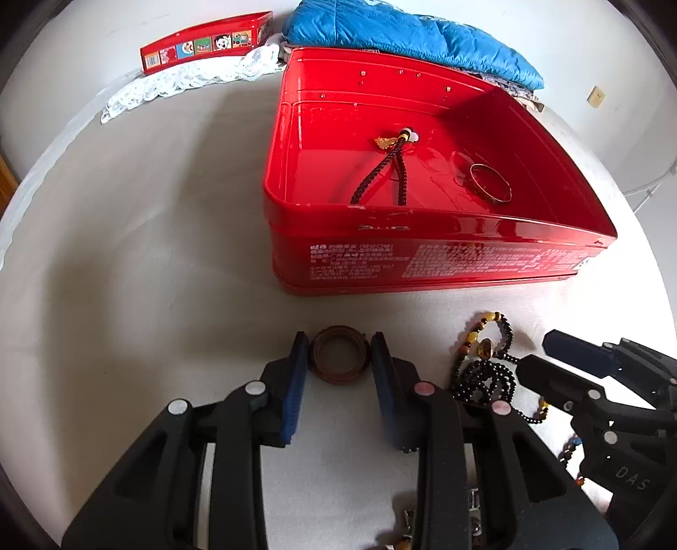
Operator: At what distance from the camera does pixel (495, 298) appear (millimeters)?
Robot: 148
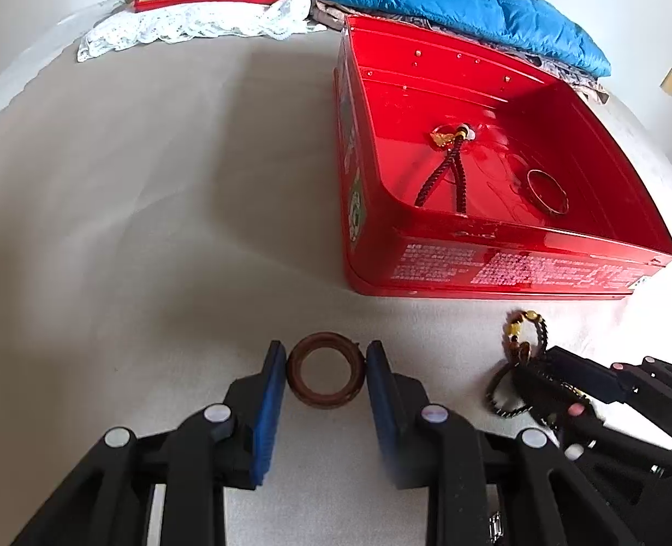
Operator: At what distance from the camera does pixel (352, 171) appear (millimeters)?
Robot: 163
